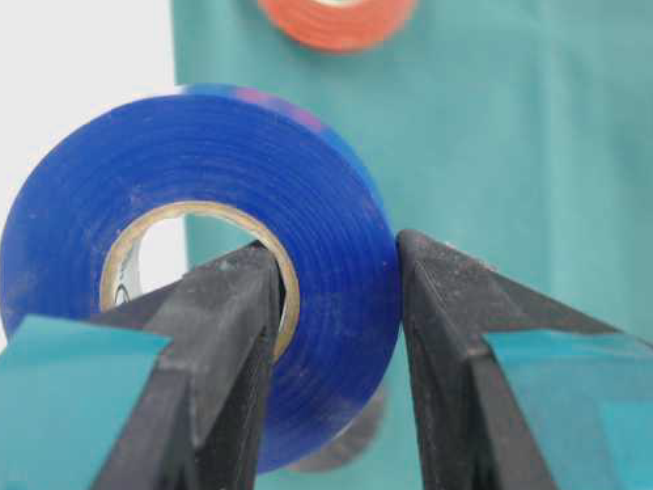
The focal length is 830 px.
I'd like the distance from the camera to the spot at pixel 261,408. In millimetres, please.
About 143 mm from the camera.

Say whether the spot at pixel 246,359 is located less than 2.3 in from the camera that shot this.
no

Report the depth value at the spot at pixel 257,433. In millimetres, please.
That's 141 mm.

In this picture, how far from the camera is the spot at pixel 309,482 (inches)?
Looks like 15.8 in.

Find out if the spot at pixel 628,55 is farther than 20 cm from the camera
yes

